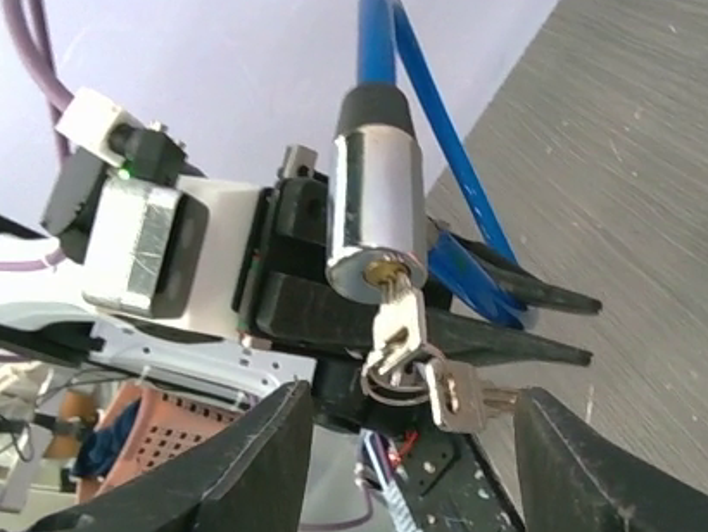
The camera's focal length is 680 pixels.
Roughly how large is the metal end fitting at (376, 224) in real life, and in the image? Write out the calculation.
Actual size ≈ 5.9 cm
Endpoints: (376, 83), (376, 303)
Apparent size = 303 − 83 = 220 px
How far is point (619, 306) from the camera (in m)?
0.587
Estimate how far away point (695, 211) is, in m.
0.556
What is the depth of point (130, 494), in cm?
8.4
